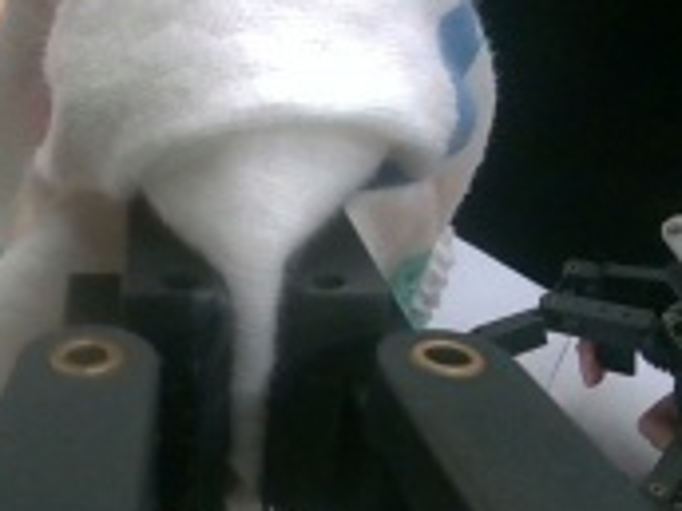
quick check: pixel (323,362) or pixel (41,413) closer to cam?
pixel (41,413)
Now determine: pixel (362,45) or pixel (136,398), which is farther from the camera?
pixel (362,45)
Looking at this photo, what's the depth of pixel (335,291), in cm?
approx. 8.9 centimeters
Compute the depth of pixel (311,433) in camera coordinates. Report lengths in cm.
approx. 9.1 centimeters
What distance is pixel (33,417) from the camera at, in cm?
approx. 6.7 centimeters
